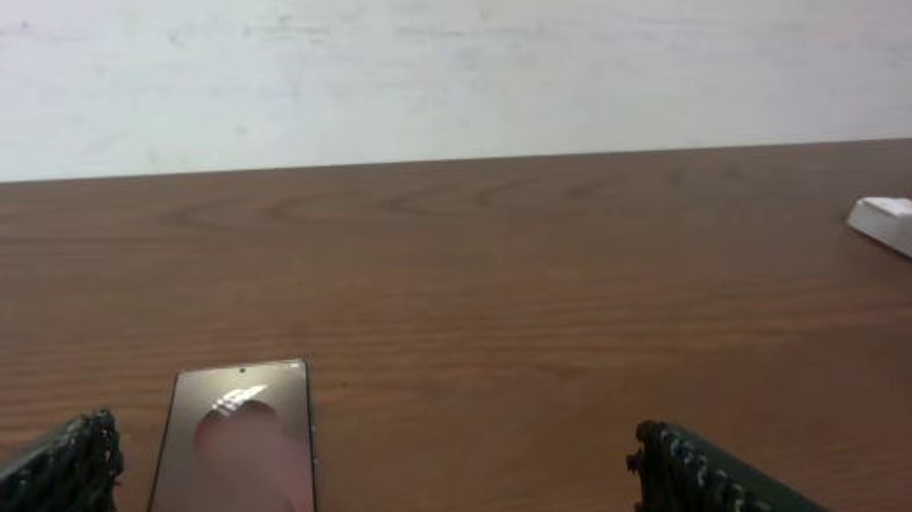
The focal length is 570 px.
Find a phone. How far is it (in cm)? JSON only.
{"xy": [233, 502], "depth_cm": 26.6}
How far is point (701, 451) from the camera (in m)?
0.08
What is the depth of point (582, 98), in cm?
66.7
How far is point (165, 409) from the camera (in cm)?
31.5
